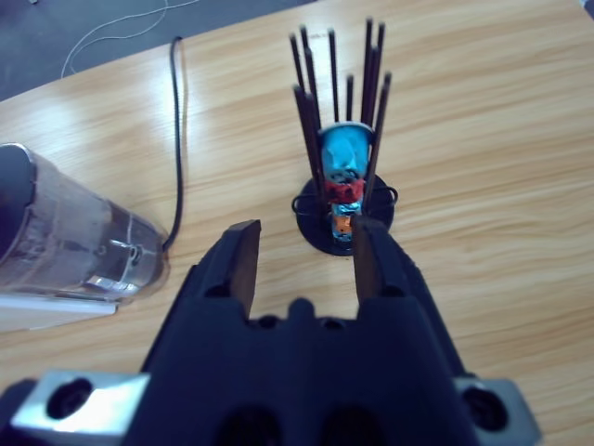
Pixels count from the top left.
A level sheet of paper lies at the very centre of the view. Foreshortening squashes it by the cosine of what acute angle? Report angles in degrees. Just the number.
22
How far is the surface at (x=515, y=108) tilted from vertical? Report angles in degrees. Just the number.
90
